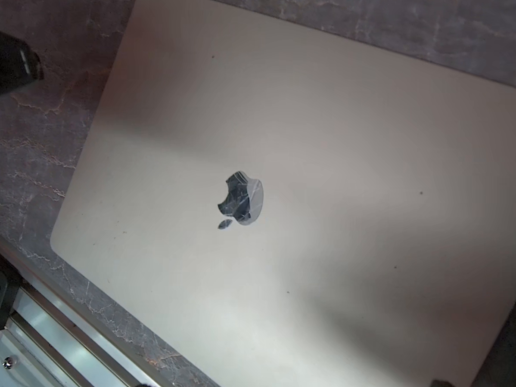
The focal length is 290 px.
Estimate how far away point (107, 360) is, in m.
0.235
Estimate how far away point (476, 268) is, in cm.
14.8
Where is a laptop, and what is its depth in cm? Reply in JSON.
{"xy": [320, 193], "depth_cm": 17.6}
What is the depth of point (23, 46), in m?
0.123
